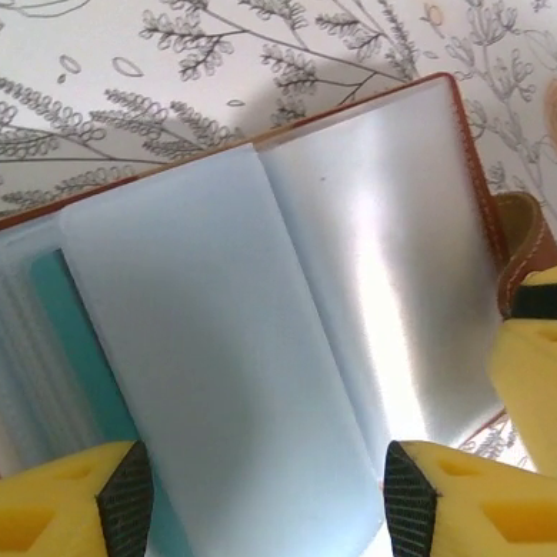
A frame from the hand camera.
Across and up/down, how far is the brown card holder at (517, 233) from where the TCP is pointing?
73 millimeters right, 10 millimeters up.
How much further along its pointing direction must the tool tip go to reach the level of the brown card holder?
78 millimeters.
